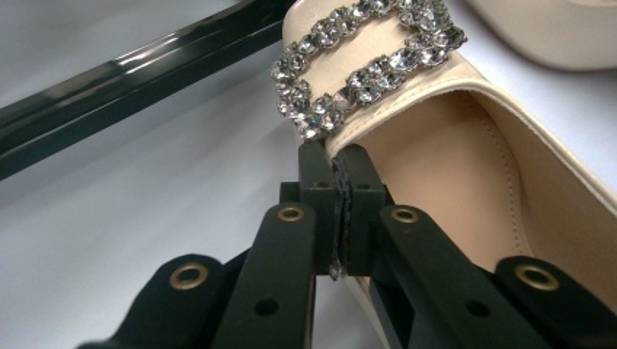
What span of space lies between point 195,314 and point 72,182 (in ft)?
0.46

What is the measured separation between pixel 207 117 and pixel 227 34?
0.167ft

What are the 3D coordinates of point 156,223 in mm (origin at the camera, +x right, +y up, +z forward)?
(-69, -22, 143)

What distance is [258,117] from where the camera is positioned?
0.17m

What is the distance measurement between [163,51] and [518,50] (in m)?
0.22

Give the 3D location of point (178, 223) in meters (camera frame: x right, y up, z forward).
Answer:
(-0.059, -0.022, 0.144)

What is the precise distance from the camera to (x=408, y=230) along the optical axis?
71 mm

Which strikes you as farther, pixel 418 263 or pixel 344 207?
pixel 344 207

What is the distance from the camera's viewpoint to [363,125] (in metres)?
0.10

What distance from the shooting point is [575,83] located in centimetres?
19.8

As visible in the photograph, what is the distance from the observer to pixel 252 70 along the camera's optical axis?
0.18m

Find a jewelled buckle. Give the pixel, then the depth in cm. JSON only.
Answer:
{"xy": [367, 61], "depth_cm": 10.9}

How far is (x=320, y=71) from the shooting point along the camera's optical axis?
119 mm

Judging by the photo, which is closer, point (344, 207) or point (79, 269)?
point (344, 207)

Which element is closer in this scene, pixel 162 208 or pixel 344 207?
pixel 344 207

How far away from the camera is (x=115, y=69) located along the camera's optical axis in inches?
6.53

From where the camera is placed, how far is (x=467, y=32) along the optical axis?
0.21 metres
